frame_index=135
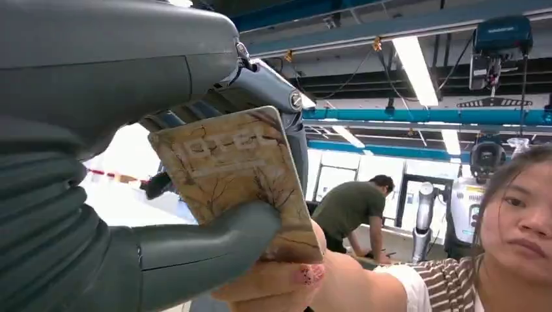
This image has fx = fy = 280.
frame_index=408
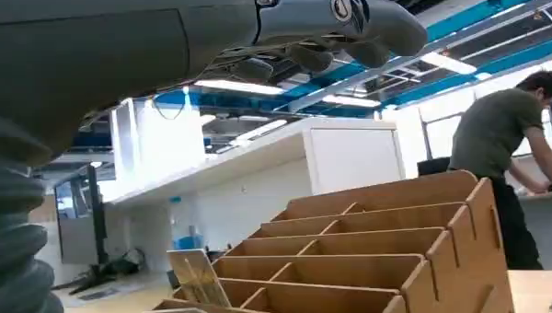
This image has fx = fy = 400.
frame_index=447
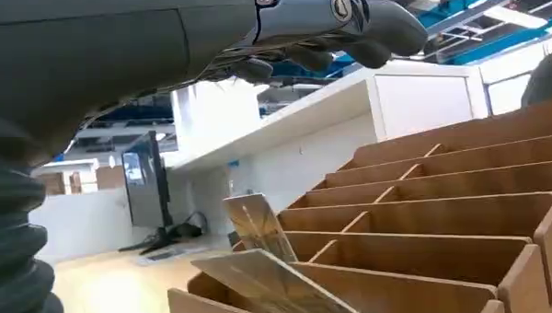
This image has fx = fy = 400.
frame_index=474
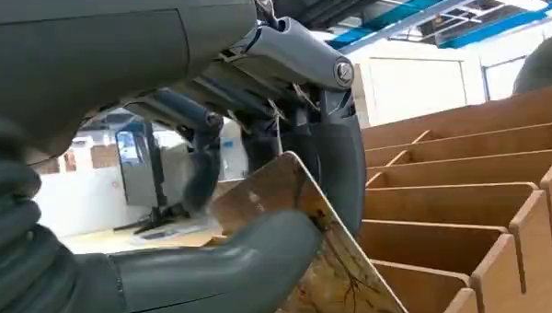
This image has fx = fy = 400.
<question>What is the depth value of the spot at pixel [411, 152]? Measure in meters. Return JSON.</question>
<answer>{"estimate_m": 0.24}</answer>
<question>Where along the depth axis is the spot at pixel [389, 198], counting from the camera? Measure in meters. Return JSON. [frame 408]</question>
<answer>{"estimate_m": 0.28}</answer>
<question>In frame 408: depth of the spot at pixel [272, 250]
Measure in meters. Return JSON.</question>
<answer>{"estimate_m": 0.30}</answer>
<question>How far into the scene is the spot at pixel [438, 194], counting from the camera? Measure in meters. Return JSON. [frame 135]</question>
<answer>{"estimate_m": 1.65}</answer>
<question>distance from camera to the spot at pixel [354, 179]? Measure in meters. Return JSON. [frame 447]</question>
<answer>{"estimate_m": 0.28}</answer>
